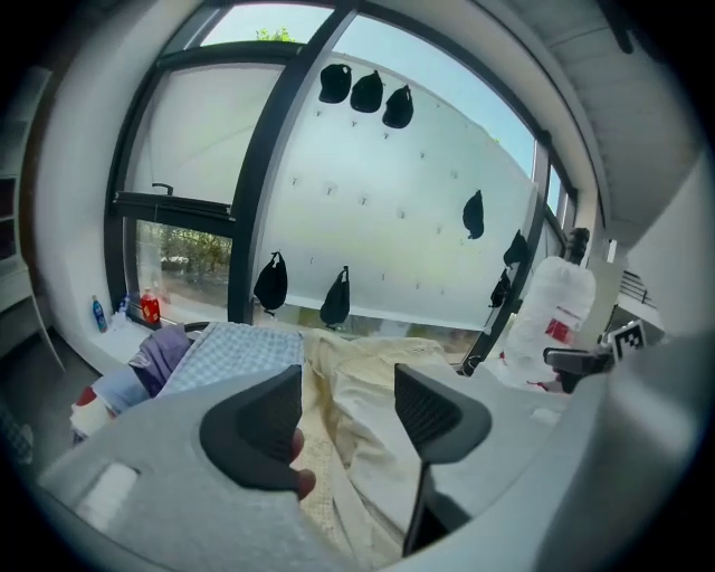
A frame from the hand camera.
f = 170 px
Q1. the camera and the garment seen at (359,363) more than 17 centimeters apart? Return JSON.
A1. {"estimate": true}

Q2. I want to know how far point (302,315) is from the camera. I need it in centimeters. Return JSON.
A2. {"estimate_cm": 81.7}

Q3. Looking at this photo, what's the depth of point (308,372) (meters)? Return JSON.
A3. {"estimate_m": 0.322}

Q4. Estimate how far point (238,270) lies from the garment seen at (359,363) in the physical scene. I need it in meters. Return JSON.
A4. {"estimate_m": 0.563}

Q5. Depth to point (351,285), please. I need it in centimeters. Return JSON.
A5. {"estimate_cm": 80.4}

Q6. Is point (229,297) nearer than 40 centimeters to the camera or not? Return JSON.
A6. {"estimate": false}

